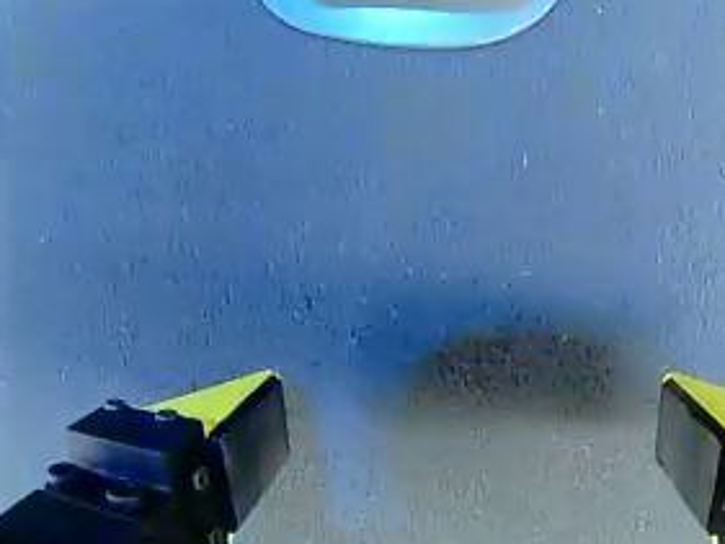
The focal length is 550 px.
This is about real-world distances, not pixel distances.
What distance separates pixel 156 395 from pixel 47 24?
0.359 feet

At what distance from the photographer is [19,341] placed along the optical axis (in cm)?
14.6

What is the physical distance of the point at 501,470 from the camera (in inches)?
4.87

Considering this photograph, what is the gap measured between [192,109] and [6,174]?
0.071m

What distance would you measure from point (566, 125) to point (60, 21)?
5.61 inches

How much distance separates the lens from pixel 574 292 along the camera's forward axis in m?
0.115

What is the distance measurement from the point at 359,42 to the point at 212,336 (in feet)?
0.257

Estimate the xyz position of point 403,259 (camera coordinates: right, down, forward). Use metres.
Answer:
(0.009, -0.003, 0.121)

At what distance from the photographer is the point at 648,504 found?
119 millimetres

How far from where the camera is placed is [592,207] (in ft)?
0.366

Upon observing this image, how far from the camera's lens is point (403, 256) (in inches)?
4.74

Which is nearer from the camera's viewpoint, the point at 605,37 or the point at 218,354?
the point at 605,37

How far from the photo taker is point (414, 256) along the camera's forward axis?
120mm

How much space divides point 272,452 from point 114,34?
0.366ft

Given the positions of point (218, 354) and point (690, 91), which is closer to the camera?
point (690, 91)

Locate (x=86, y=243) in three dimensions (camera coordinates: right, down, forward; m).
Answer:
(-0.076, -0.005, 0.136)

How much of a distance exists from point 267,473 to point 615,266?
0.089 metres

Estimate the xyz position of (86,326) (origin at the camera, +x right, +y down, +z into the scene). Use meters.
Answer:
(-0.078, 0.017, 0.139)

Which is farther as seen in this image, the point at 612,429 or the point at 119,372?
the point at 119,372

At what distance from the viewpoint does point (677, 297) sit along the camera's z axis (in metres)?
0.111

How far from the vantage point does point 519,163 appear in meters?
0.113
